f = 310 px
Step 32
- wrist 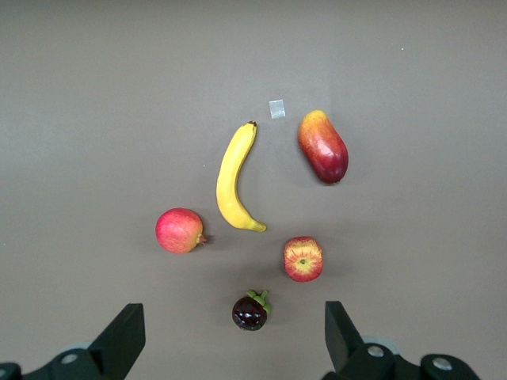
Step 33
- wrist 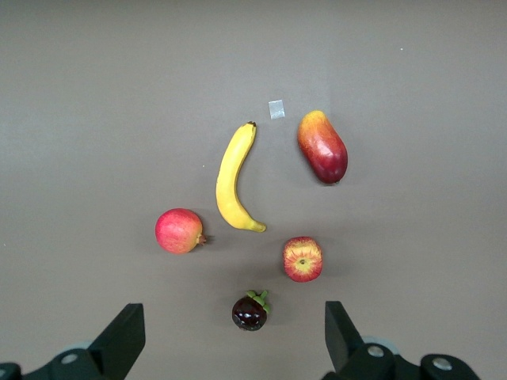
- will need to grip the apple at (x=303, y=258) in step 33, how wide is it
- 2.5 in
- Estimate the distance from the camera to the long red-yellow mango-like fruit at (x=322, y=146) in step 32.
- 18.8 in
